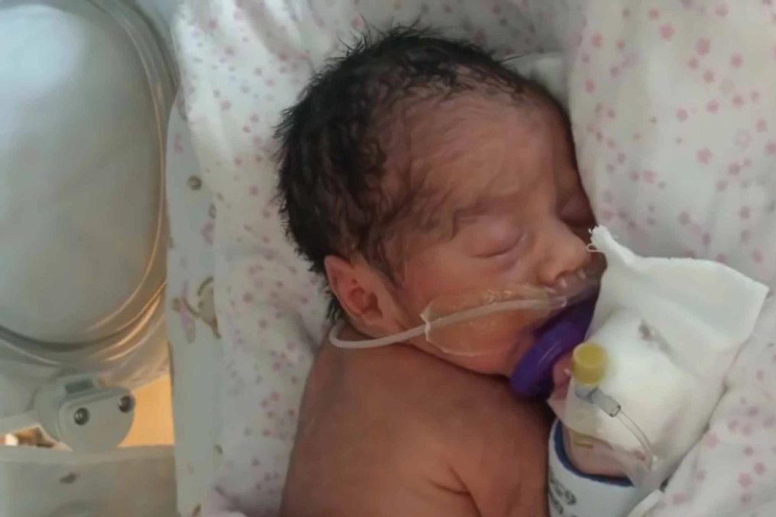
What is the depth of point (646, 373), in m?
0.327
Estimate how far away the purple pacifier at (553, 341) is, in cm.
35.5
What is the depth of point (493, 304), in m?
0.356
